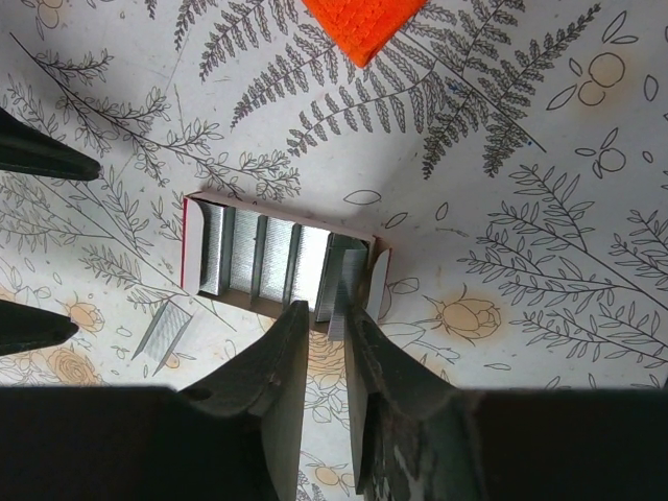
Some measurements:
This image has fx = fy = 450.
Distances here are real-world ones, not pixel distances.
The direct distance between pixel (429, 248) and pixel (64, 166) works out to 12 centimetres.
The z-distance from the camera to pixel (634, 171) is 13 centimetres.
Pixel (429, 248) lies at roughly 15 centimetres from the camera.
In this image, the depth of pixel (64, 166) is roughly 14 centimetres.
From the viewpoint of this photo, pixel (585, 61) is 12 centimetres away.
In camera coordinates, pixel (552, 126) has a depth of 13 centimetres.
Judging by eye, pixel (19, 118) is 18 centimetres from the camera.
